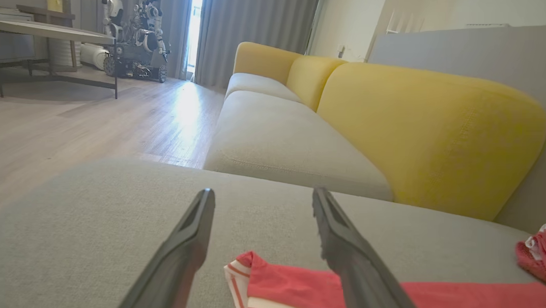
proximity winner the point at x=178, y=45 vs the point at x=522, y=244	point at x=522, y=244
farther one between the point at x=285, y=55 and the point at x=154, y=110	point at x=285, y=55
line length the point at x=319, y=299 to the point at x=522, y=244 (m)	0.44
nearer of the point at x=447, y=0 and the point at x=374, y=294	point at x=374, y=294
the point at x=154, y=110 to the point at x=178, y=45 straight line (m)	1.88
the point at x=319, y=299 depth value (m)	0.23
